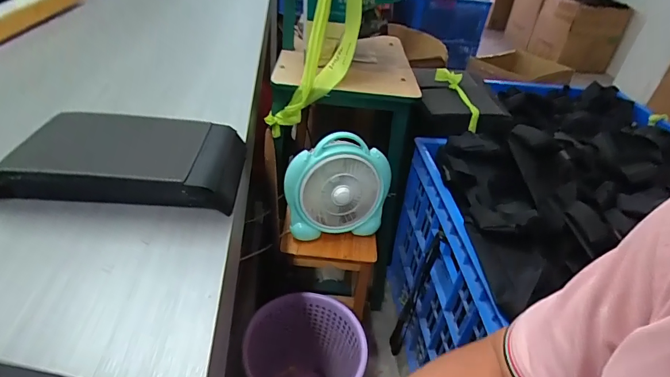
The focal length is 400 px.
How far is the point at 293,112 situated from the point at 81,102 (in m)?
0.87

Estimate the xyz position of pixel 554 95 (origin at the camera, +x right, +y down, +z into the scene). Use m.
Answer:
(0.918, -0.388, 1.679)

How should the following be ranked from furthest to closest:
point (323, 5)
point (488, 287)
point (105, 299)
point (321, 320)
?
point (321, 320) > point (323, 5) > point (488, 287) > point (105, 299)

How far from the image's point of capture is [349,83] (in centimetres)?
88.4

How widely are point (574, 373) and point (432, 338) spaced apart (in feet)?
2.22

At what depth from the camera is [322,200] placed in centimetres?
90.5

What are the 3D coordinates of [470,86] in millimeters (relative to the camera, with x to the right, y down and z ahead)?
(390, -294, 1158)

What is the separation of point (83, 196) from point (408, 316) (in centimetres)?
79.7

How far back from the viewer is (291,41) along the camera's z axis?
1083 mm

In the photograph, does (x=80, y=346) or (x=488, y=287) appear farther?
(x=488, y=287)

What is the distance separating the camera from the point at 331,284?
4.262 feet

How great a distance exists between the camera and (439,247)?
34.86 inches

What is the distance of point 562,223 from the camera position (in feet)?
2.47

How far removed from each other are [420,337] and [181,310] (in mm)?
768

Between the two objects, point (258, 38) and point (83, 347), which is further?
point (258, 38)

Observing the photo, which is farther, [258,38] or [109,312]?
[258,38]

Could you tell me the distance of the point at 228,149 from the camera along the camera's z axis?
24.16 inches

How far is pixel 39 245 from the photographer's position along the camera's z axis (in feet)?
1.49

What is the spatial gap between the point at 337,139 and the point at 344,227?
210mm

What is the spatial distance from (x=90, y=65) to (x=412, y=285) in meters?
1.20

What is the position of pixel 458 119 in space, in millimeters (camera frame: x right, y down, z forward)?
(330, -183, 1070)

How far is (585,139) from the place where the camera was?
1081mm

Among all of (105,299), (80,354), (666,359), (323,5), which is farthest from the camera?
(323,5)
